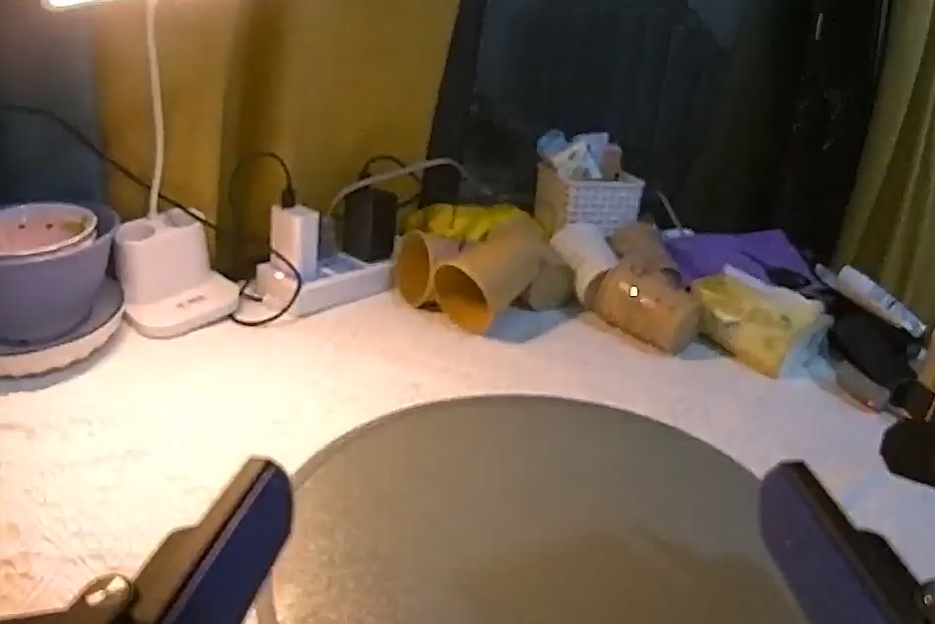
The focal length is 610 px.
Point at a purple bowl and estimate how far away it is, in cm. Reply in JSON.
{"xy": [18, 298], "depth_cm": 32.2}
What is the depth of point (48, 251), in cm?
32.7
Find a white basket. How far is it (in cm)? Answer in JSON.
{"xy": [610, 203], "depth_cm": 66.0}
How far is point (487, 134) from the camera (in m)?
0.74
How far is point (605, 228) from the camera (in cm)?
66.8
